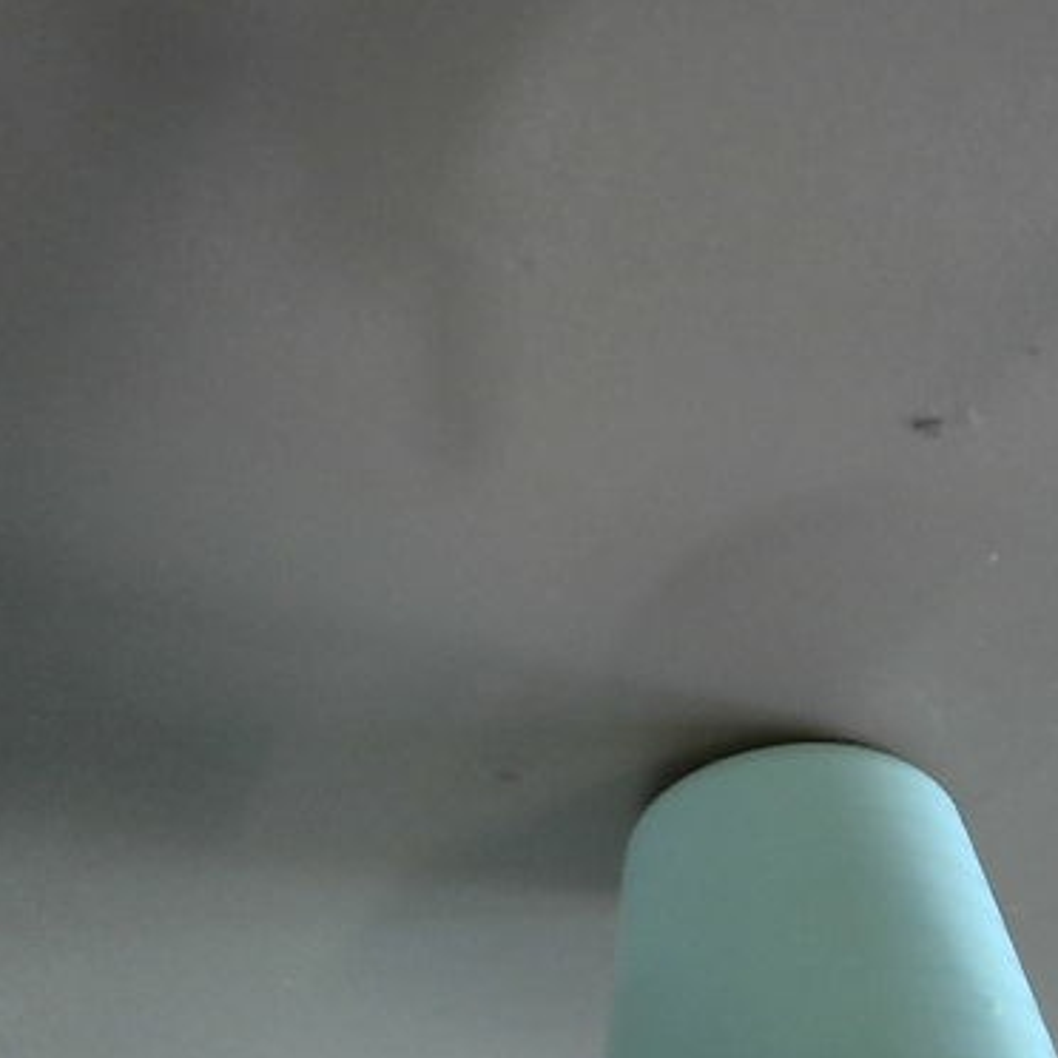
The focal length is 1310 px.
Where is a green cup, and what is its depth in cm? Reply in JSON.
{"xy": [814, 957], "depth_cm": 17.5}
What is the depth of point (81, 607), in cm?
18.1
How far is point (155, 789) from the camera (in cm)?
20.9
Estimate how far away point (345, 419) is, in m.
0.163
